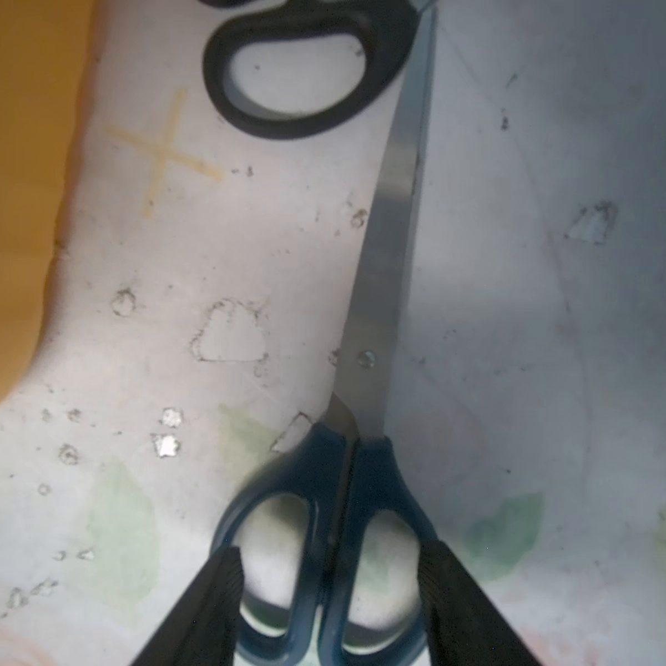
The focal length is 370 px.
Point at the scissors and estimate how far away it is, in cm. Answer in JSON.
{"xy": [379, 21], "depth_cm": 9.2}
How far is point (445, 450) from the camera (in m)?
0.11
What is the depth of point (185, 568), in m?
0.12
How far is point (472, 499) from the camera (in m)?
0.11
